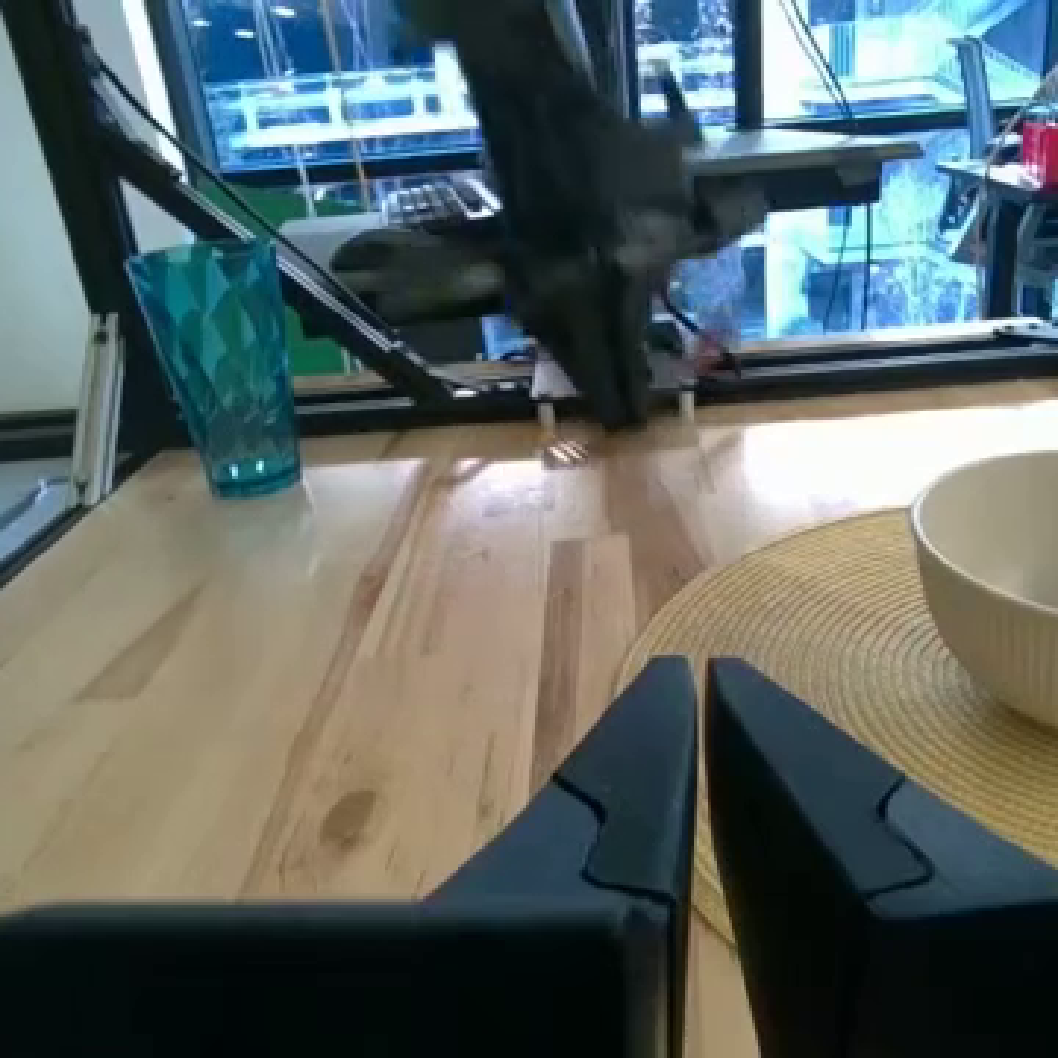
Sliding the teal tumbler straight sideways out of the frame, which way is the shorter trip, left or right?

Left.

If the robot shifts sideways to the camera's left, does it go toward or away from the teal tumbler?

Toward.

